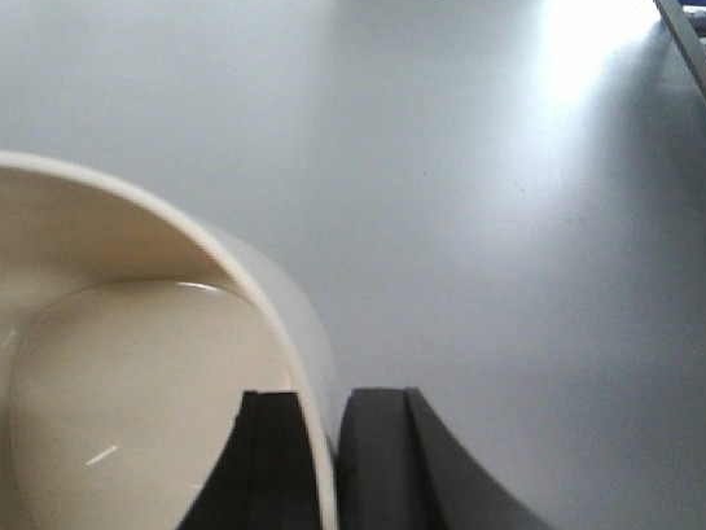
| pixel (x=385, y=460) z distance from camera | 95mm |
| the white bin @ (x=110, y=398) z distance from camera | 167mm |
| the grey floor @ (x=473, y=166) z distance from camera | 1668mm |
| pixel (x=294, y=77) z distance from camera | 1937mm |
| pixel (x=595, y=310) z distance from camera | 1121mm |
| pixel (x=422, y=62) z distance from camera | 1973mm |
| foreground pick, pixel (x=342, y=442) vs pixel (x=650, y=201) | Pixel (x=342, y=442) |
